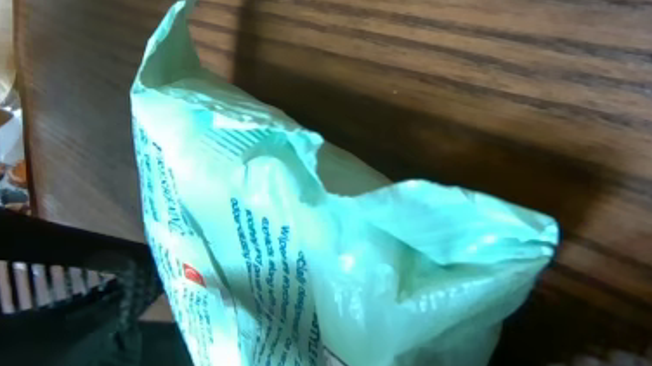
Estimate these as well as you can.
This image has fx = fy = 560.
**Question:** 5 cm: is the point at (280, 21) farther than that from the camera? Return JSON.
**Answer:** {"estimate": true}

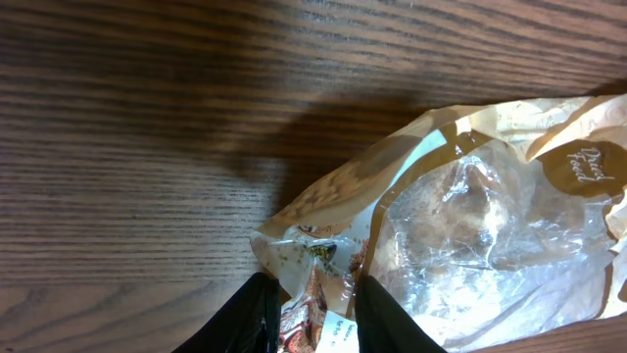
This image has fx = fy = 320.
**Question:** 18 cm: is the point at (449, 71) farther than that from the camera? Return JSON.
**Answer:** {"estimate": false}

